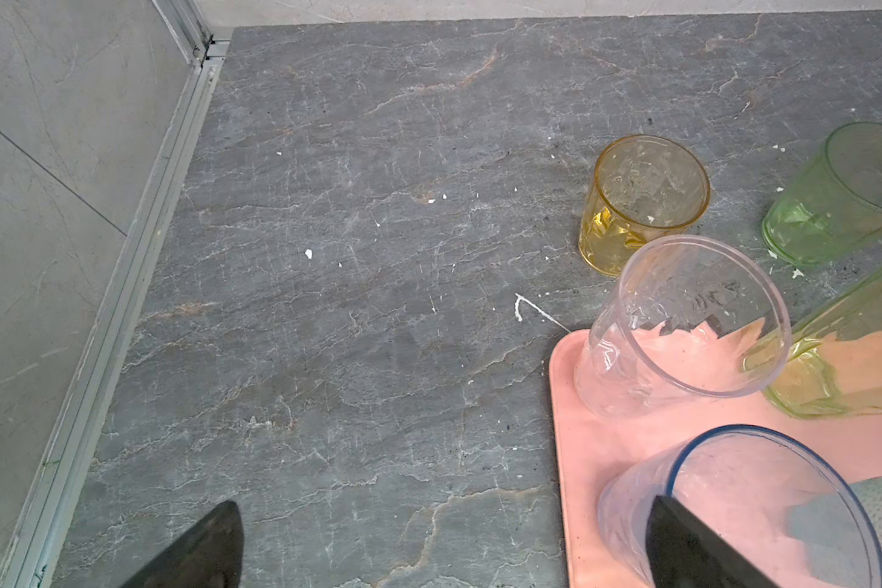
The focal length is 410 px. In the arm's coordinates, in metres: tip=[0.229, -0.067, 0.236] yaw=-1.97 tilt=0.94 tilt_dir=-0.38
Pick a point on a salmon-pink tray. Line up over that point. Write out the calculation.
Salmon-pink tray: pixel (867, 446)
Spot straight below the gripper: (449, 525)
Offset right in the image: about 0.317 m
Offset up in the image: about 0.045 m
Image right, in the arm's axes = (cos(yaw), sin(yaw)) = (cos(-1.97), sin(-1.97)) = (-0.389, -0.921)
Image up, in the arm's axes = (-sin(yaw), cos(yaw)) = (0.921, -0.389)
Move = offset right * image right + offset up * image up = 0.317 * (-0.389, -0.921) + 0.045 * (0.921, -0.389) = (-0.082, -0.309) m
New position = tip + move = (0.229, -0.067) + (-0.082, -0.309) = (0.147, -0.376) m
Distance to move = sqrt((-0.082)^2 + (-0.309)^2) = 0.320 m
Lined up before the move (within 0.02 m)? 0.320 >= 0.02, so no
